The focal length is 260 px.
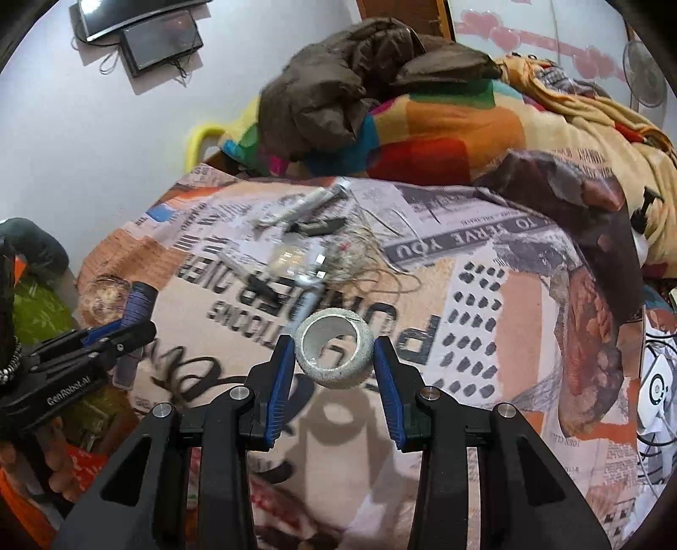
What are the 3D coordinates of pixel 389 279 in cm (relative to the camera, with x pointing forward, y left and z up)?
(21.9, -5.1, 0.0)

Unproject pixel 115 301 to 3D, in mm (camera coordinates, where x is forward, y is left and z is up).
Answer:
(313, 346, -35)

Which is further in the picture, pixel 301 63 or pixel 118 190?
pixel 118 190

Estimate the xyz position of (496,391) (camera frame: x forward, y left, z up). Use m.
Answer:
(0.135, -0.110, -0.074)

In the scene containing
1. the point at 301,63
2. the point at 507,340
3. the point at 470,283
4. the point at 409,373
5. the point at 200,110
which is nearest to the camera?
the point at 409,373

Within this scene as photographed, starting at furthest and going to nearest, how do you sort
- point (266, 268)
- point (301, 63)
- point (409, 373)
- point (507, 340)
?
1. point (301, 63)
2. point (266, 268)
3. point (507, 340)
4. point (409, 373)

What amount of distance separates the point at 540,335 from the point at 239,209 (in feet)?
1.36

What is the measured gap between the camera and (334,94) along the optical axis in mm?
303

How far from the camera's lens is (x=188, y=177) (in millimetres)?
622

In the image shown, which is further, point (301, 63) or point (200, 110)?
point (200, 110)

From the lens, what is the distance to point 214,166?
682 millimetres

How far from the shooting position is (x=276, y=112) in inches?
13.21

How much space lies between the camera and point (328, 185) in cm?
34.7

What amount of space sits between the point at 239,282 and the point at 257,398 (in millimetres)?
207

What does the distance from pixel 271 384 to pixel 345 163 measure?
1.378 feet

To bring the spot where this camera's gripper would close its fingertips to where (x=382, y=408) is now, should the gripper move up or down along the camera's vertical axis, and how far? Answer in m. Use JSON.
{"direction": "down", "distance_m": 0.047}

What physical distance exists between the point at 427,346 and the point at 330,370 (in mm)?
91

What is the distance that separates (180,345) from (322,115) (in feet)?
1.12

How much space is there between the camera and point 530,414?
0.12m

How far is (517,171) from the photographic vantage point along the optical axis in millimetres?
258

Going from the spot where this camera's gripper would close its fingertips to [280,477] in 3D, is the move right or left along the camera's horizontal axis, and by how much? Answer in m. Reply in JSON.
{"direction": "left", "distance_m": 0.034}

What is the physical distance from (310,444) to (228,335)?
0.12 m

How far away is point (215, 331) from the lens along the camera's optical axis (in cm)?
23.2

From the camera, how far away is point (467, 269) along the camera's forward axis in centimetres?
20.3

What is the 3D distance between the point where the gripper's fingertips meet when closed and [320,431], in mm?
69

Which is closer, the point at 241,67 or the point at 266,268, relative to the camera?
the point at 266,268

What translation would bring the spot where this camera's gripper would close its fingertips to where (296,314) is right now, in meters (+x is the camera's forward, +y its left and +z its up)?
(0.089, 0.030, 0.007)
